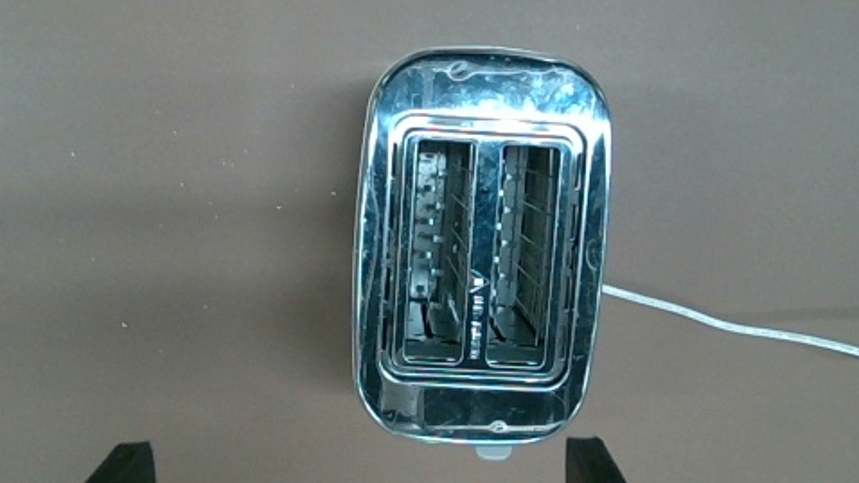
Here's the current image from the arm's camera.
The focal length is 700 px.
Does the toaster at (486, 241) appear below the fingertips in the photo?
no

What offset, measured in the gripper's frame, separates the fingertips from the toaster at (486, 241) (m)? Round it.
right 0.06 m, up 0.00 m, forward 0.27 m

